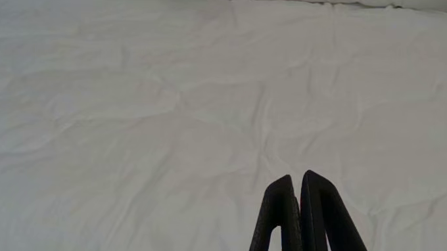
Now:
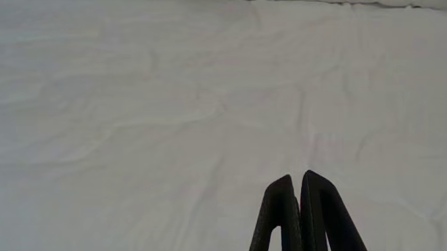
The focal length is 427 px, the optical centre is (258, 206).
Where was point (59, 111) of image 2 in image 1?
[22, 104]
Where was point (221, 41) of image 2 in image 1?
[194, 39]
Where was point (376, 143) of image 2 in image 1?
[328, 139]
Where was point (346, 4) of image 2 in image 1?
[326, 4]
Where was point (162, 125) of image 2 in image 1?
[119, 119]
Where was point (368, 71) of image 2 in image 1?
[335, 70]
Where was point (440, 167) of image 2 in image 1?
[388, 164]
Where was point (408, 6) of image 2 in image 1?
[389, 6]
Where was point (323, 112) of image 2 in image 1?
[281, 109]
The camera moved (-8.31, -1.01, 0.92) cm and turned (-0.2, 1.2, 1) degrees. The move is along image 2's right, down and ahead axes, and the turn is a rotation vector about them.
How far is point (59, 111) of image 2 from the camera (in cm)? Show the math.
Same point in image 1: (22, 104)
Lens distortion: small
Without the rotation = (22, 104) rotated by (0.2, -1.2, -1) degrees = (8, 105)
Disparity in x = 8 - 59 = -51 px
Pixels from centre = 8 - 258 = -250 px
Depth = (focal length * move right - pixels from centre * move ahead) / disparity = (427 * (-8.31) - (-250) * 0.92) / (-51) = (-3548.37 - (-230)) / (-51) = -3318.37 / (-51) = 65.1 cm
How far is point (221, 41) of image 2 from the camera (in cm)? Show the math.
Same point in image 1: (194, 39)
Lens distortion: small
Without the rotation = (194, 39) rotated by (0.2, -1.2, -1) degrees = (182, 38)
Disparity in x = 182 - 221 = -39 px
Pixels from centre = 182 - 258 = -76 px
Depth = (focal length * move right - pixels from centre * move ahead) / disparity = (427 * (-8.31) - (-76) * 0.92) / (-39) = (-3548.37 - (-69.92)) / (-39) = -3478.45 / (-39) = 89.2 cm
